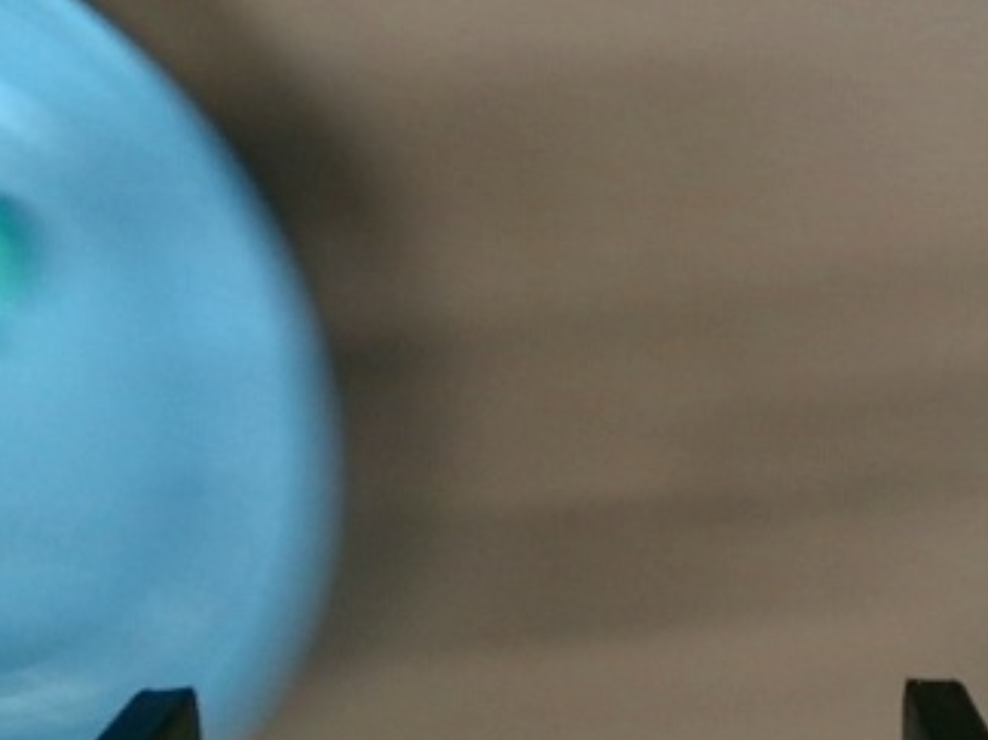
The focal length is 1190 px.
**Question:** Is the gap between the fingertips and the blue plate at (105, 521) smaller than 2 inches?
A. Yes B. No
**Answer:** B

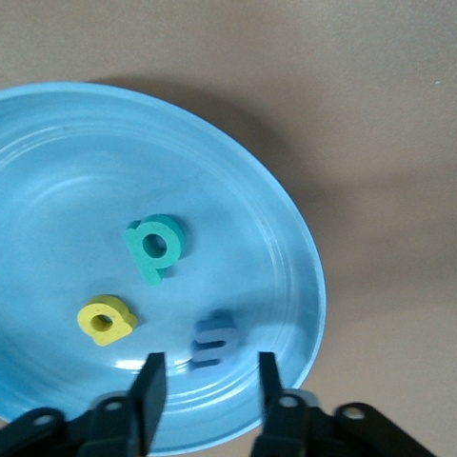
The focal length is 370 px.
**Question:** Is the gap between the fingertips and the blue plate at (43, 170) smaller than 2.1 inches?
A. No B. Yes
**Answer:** A

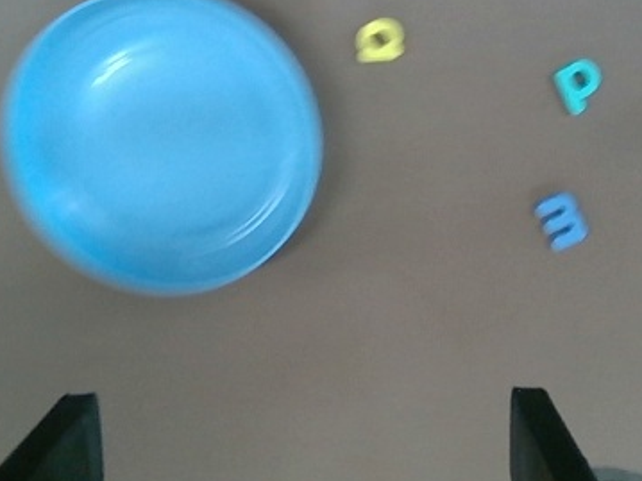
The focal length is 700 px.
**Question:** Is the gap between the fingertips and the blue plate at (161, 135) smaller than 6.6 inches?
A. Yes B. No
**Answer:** B

